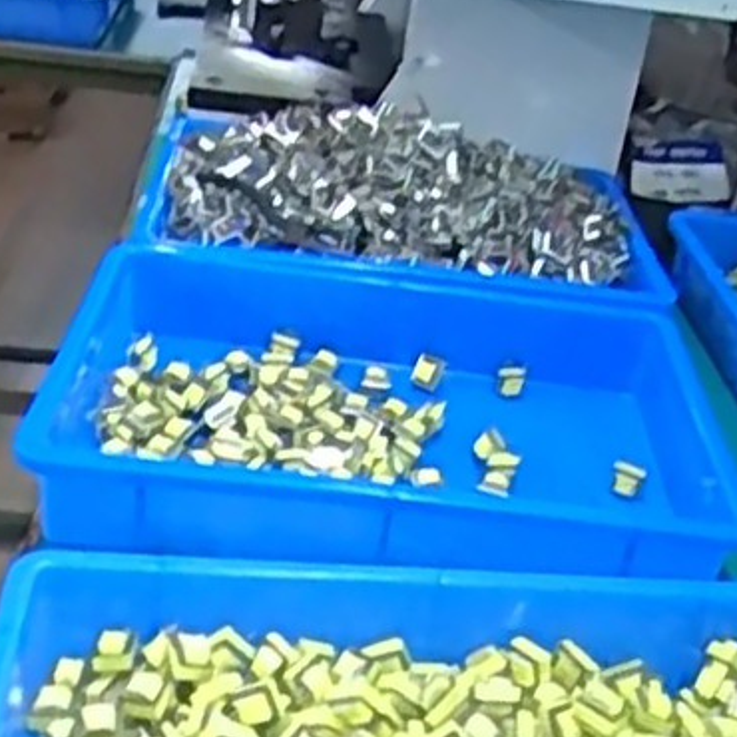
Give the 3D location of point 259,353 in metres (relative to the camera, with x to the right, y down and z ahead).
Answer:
(-0.069, -0.010, 0.804)

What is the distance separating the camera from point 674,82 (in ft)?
4.057

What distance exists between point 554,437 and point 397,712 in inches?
11.00

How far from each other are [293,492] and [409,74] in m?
0.494

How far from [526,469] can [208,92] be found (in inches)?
17.44

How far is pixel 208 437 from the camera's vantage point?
0.717m

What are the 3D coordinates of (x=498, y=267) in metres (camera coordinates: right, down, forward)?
(0.091, -0.070, 0.874)

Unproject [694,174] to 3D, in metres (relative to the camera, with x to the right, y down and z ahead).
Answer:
(0.256, -0.153, 0.982)

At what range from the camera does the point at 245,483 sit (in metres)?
0.612

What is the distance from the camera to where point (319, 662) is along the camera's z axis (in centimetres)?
54.6

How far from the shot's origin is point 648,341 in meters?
0.807

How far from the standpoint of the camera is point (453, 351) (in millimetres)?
819

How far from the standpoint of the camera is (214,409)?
73.6 centimetres

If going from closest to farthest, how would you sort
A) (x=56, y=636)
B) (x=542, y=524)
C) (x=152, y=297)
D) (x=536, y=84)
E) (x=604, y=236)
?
(x=56, y=636) < (x=542, y=524) < (x=152, y=297) < (x=604, y=236) < (x=536, y=84)

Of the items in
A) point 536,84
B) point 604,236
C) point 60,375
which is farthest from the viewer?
point 536,84

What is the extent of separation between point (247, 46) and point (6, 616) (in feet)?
2.364

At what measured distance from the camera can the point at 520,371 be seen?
809mm

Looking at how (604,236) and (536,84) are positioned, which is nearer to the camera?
(604,236)

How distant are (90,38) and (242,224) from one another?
0.635 meters

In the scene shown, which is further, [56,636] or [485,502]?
[485,502]

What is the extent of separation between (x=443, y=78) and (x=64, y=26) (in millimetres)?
437

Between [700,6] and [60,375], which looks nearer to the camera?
[60,375]

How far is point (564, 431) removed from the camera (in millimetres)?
783
